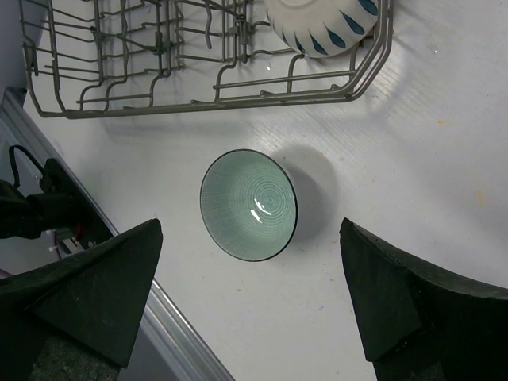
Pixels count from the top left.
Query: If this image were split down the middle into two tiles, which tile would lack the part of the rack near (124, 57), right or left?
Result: right
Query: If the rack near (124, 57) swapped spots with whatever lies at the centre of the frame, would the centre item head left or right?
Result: left
